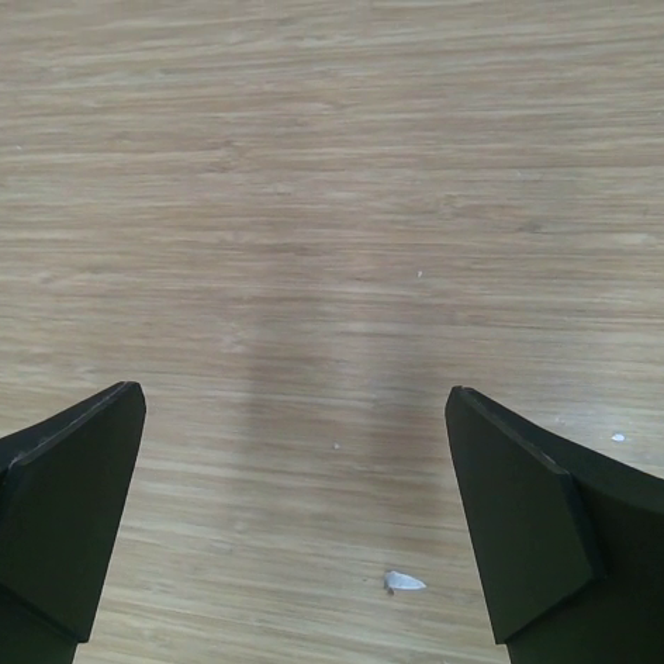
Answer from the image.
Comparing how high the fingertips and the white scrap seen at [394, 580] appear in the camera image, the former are higher.
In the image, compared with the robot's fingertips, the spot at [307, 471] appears lower.
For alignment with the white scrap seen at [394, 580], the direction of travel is right.
